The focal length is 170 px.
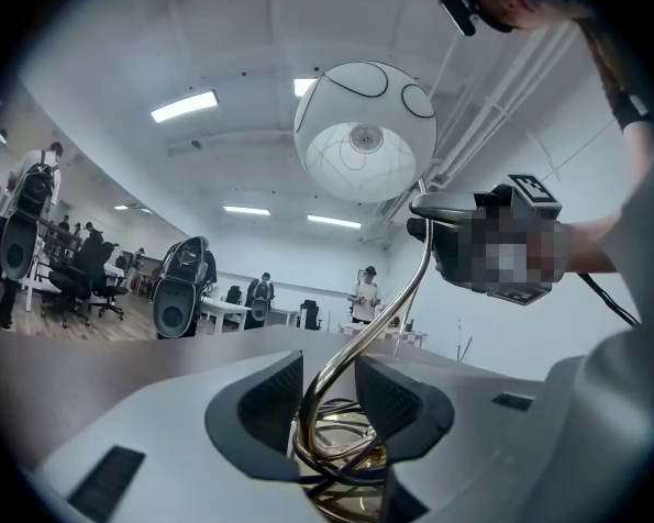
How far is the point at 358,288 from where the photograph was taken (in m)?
2.95

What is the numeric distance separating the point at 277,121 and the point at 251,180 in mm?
1630

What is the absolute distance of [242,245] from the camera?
4.89 meters

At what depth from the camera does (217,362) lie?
0.28m

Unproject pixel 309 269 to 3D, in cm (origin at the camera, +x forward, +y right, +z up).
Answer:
(482.2, -51.6, -24.0)

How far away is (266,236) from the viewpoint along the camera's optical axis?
5.00 m

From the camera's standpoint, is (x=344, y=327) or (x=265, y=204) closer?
(x=344, y=327)

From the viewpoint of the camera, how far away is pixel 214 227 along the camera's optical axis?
483.9 cm

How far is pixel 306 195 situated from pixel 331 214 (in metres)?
0.90

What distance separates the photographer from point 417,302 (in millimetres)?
3020

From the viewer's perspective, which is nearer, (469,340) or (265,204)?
(469,340)

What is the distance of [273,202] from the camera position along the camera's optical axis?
4.20m

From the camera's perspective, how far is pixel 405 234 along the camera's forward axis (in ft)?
13.47

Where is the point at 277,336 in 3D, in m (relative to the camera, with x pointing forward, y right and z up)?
(0.661, -0.215, -0.324)

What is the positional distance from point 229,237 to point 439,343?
6.01 meters

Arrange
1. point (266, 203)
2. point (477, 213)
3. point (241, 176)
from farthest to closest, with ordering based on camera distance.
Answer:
1. point (266, 203)
2. point (241, 176)
3. point (477, 213)

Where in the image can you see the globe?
(364,132)

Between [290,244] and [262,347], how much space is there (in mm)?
4671
